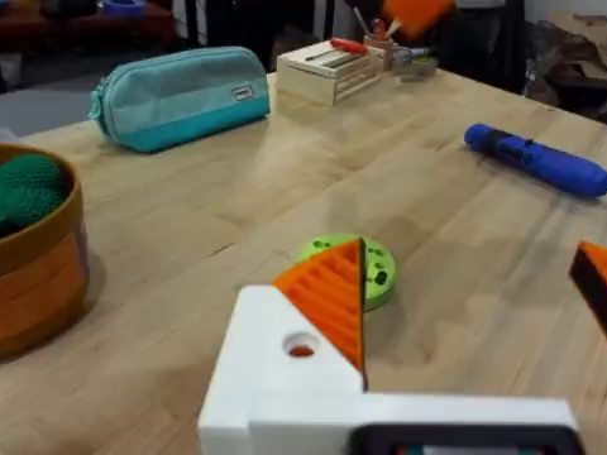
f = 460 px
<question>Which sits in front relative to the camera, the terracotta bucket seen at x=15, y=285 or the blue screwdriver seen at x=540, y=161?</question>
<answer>The terracotta bucket is the nearer one.</answer>
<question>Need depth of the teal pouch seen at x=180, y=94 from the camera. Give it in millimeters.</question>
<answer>552 mm or so.</answer>
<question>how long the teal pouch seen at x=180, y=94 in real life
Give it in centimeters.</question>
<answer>It measures roughly 22.8 cm.</answer>
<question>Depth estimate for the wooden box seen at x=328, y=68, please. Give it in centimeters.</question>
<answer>I'd estimate 73.6 cm.</answer>
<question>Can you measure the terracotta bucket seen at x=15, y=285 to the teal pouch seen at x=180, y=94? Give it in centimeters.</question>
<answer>Around 35.0 cm.</answer>
